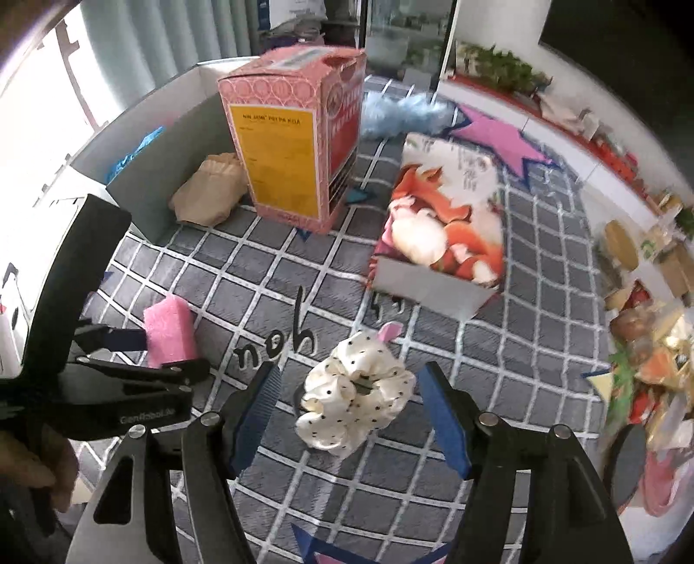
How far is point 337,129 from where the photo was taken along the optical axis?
15.3cm

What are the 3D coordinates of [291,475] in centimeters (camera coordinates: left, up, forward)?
(4.3, -13.2, 16.1)

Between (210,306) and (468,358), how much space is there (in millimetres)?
220

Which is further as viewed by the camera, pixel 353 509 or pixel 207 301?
pixel 207 301

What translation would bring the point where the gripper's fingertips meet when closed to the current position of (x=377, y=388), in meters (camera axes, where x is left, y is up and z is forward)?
(-0.014, -0.017, 0.019)

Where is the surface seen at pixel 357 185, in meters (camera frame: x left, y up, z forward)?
(-0.007, 0.115, 0.263)

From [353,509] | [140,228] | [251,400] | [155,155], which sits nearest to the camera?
[251,400]

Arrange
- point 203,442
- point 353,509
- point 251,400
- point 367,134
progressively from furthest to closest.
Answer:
1. point 367,134
2. point 353,509
3. point 251,400
4. point 203,442

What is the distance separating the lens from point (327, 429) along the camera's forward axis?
139 millimetres

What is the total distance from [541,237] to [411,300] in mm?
191

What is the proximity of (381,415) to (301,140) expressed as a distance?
17.7 centimetres

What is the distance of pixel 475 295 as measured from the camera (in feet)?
0.58

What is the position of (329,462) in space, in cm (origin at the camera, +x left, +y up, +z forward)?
(1.5, -12.0, 16.7)

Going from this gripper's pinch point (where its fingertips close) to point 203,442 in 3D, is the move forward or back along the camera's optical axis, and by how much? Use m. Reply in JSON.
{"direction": "back", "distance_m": 0.068}

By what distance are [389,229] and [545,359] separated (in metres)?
0.19

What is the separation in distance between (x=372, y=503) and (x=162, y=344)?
0.652 feet

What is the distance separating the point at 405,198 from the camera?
0.18 m

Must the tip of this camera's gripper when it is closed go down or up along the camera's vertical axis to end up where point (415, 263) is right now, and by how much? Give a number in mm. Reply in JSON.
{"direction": "up", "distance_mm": 57}

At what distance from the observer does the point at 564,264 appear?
23.5 cm

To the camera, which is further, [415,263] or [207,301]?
[207,301]

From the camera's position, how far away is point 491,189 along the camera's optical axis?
19.0cm

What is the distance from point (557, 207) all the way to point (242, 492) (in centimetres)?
47.1

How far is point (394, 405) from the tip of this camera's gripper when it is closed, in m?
0.04

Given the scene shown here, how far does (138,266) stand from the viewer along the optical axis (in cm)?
21.9

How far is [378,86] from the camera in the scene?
35.8cm

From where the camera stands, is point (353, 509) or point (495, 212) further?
point (495, 212)

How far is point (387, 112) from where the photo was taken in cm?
25.1
